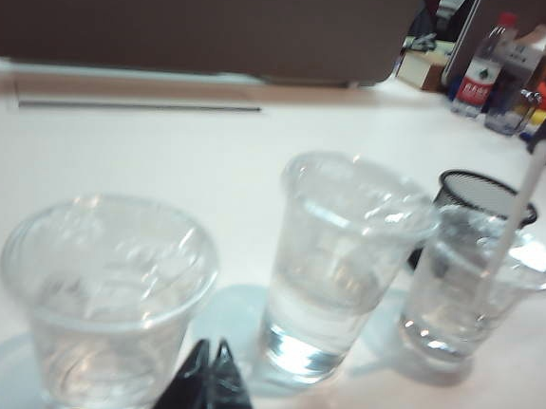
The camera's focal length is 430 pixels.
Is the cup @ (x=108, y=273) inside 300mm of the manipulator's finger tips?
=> Yes
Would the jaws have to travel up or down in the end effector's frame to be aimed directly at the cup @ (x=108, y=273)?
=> Down
